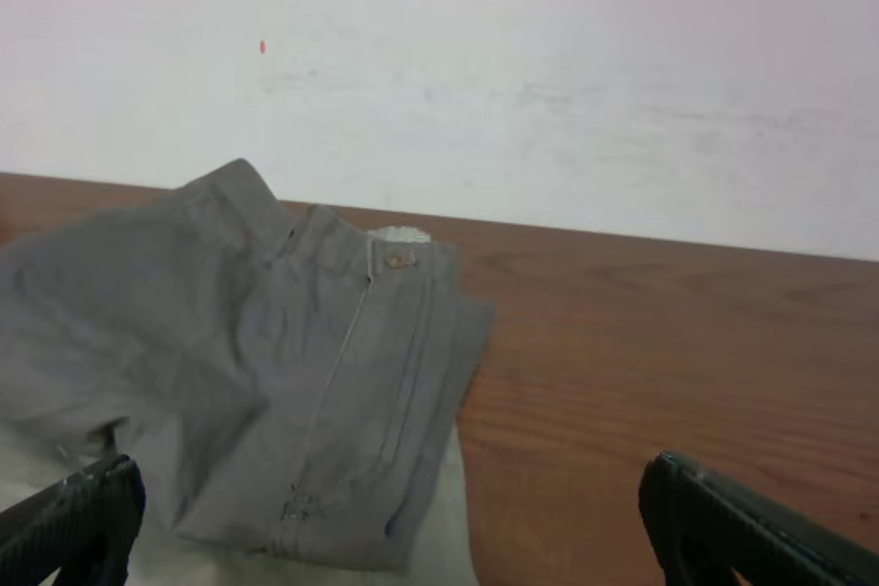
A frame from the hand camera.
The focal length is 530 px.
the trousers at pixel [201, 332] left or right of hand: left
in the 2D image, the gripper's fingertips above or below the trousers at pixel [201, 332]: below
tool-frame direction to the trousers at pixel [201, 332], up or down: down
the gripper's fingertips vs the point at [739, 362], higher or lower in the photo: lower
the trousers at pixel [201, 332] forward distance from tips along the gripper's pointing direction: 0.202 m
